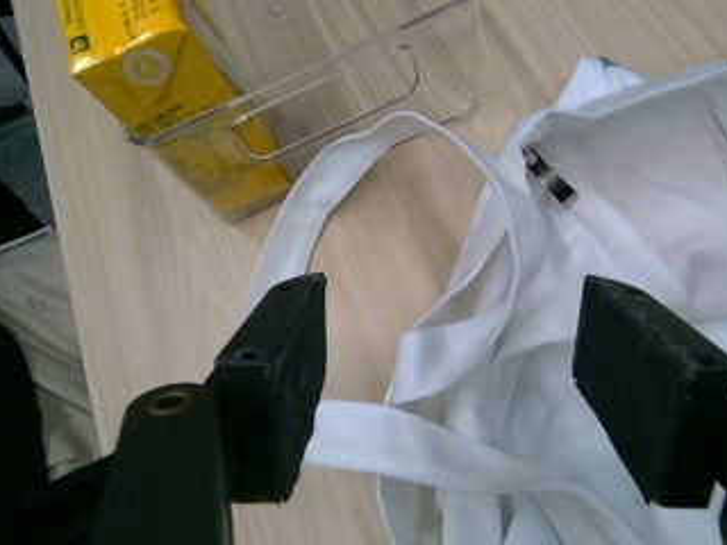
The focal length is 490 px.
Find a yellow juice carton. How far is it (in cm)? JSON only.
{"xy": [141, 62], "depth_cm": 16.1}
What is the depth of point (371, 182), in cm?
25.7
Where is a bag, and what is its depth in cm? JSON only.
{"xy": [721, 162], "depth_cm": 22.2}
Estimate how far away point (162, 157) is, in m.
0.196
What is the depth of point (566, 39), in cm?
27.3
